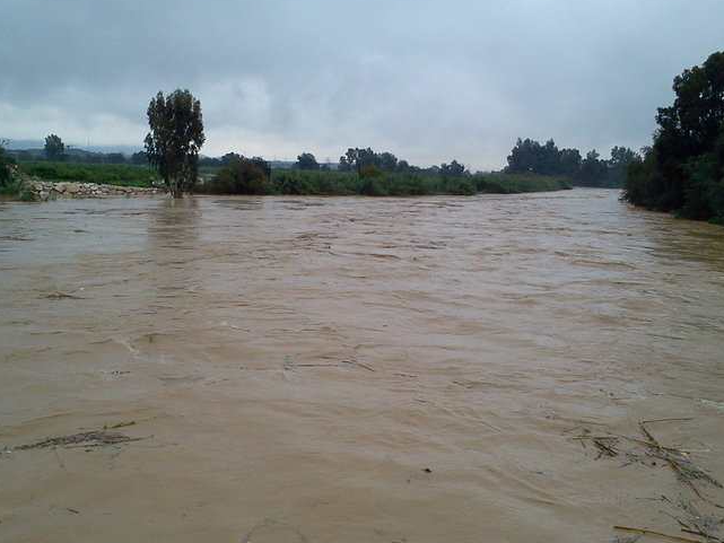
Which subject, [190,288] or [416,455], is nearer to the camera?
[416,455]

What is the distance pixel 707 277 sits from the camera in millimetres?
9650

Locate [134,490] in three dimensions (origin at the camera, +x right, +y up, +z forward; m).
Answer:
(-0.97, -0.94, 2.36)

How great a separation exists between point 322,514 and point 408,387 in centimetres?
158

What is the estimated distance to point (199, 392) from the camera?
3.52 metres

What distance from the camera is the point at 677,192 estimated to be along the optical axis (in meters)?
32.5

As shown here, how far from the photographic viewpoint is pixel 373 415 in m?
3.27

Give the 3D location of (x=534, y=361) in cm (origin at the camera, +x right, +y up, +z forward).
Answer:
(135, -71, 444)

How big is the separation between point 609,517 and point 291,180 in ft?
142

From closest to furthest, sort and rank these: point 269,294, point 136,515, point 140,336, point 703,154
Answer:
point 136,515
point 140,336
point 269,294
point 703,154

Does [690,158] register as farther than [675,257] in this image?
Yes

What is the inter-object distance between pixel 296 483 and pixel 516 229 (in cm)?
1756

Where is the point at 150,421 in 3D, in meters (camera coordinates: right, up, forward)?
(-1.16, -0.82, 3.02)

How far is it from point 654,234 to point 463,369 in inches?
679

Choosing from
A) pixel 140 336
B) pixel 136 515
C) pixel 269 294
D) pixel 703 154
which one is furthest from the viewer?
pixel 703 154

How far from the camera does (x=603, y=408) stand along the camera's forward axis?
11.7 ft

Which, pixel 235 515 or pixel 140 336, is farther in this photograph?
pixel 140 336

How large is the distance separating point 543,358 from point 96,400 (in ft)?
10.8

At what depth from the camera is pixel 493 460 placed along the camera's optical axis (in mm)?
2810

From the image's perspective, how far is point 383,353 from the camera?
452 centimetres

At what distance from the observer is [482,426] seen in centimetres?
321

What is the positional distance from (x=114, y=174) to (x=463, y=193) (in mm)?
33075

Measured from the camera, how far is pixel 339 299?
662 centimetres
